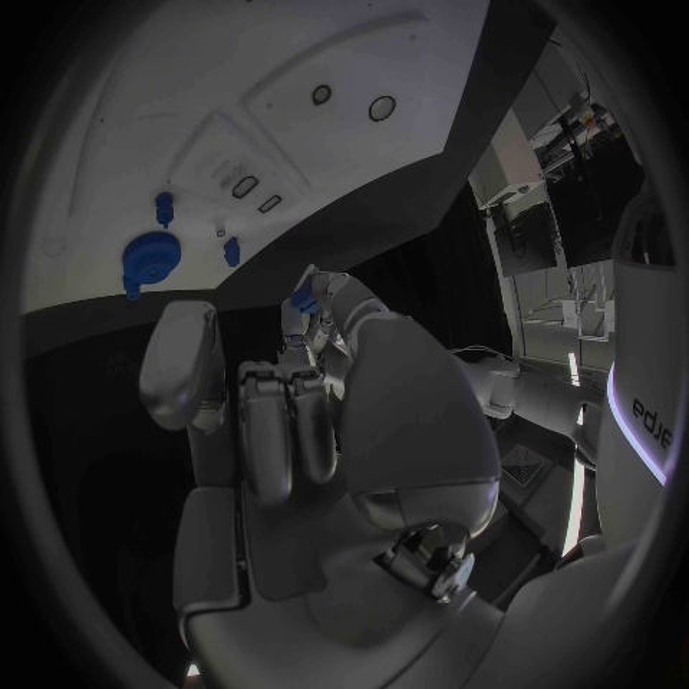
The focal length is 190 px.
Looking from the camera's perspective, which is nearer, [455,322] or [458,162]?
[458,162]

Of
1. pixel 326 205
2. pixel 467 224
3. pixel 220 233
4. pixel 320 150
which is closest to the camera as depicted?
pixel 320 150

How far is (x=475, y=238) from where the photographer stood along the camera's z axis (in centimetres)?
111.8

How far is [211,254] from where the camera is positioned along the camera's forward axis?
0.666ft

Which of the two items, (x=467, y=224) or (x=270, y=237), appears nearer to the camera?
(x=270, y=237)

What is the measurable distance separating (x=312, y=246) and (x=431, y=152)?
238 mm

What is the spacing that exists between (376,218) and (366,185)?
0.127 m

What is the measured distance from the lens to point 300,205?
0.205 metres

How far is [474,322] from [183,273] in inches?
58.69

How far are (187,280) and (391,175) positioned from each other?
30.4cm

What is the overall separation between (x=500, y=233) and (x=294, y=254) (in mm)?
1942

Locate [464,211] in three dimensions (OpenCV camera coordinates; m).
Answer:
(0.919, -0.783, 1.125)

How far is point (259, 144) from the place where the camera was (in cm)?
10.1

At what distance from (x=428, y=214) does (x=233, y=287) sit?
456 millimetres

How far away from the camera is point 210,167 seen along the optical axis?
0.093 m

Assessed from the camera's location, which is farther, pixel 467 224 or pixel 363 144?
pixel 467 224

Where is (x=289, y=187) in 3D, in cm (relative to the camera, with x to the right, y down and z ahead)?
(-4.9, -12.1, 15.9)

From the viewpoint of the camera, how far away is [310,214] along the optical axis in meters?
0.235

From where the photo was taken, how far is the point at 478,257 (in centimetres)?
112.2

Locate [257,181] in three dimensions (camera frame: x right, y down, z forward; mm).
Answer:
(-69, -108, 130)

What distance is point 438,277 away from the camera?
121.7 cm

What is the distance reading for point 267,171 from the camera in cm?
12.7

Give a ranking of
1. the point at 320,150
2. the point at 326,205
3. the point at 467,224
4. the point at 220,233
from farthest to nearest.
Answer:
the point at 467,224, the point at 326,205, the point at 220,233, the point at 320,150
